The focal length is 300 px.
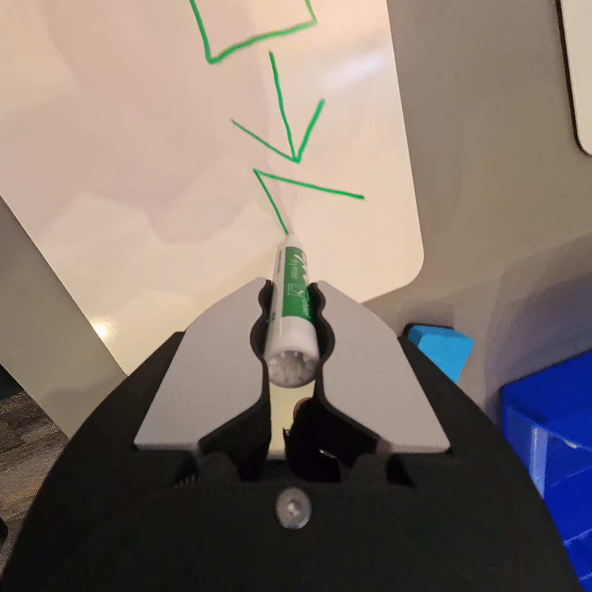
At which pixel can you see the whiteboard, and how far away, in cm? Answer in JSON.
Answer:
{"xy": [94, 120], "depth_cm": 15.3}

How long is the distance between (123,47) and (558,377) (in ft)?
1.330

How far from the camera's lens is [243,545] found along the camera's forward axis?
0.044m

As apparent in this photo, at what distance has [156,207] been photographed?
17.2cm

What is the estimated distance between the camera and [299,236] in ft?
0.644

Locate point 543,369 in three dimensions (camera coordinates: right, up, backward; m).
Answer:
(0.245, -0.073, -0.294)

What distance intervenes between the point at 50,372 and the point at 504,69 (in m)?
0.349

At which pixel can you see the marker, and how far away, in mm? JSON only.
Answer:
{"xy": [291, 304], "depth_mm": 106}

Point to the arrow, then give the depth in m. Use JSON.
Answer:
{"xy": [291, 128], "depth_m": 0.175}

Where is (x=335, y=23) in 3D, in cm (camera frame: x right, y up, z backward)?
(2.1, 14.8, -16.4)

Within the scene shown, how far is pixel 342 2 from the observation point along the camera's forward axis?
161 mm

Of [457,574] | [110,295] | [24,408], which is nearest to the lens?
[457,574]

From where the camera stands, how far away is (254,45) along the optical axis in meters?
0.158

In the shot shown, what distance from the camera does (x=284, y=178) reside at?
0.183m

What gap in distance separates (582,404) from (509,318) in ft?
0.281

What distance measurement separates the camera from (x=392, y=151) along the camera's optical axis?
193 mm

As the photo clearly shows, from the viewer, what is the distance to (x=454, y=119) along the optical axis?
195 mm

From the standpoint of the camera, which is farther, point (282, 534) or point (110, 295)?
point (110, 295)

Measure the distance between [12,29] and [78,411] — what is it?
0.693 feet
